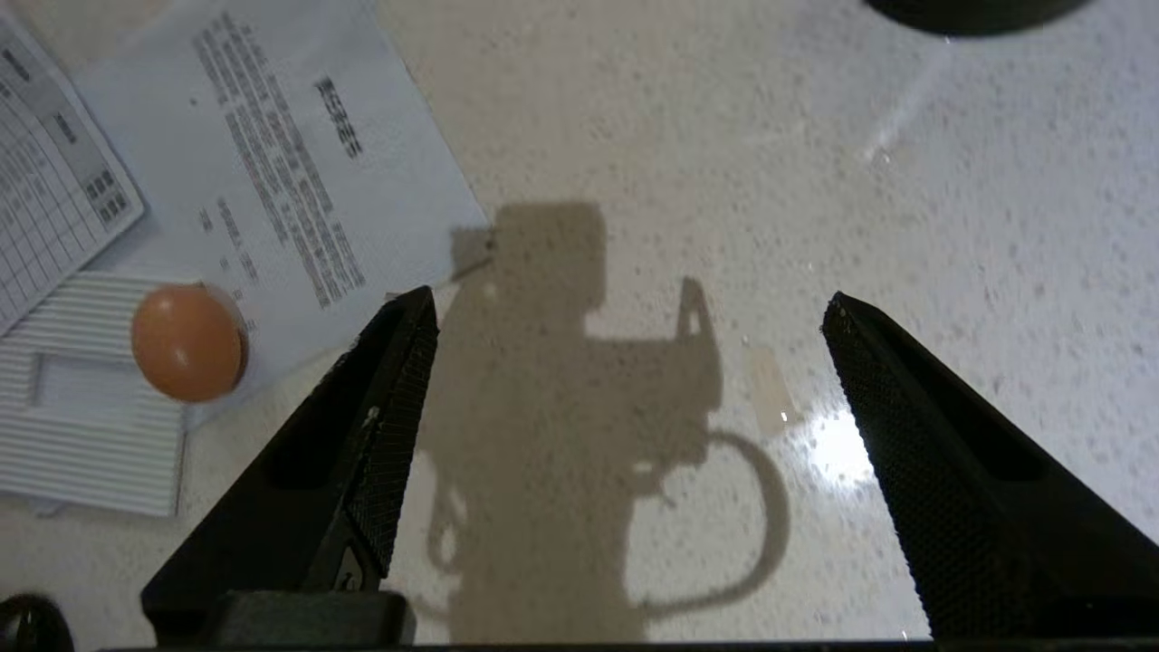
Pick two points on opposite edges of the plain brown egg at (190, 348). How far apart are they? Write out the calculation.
Actual span ≈ 5.8 cm
Opposite edges: (190, 283), (190, 403)
Span in pixels = 403 - 283 = 120 px
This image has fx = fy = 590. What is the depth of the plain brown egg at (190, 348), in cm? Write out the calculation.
Distance from the camera = focal length · actual span / span in pixels = 590 · 5.8 / 120 = 28.5 cm
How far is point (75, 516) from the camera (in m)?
0.316
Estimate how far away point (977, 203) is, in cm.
23.9
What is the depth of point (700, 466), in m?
0.258
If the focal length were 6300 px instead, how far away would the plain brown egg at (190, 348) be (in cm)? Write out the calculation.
Distance from the camera = focal length · actual span / span in pixels = 6300 · 5.8 / 120 = 304.5 cm
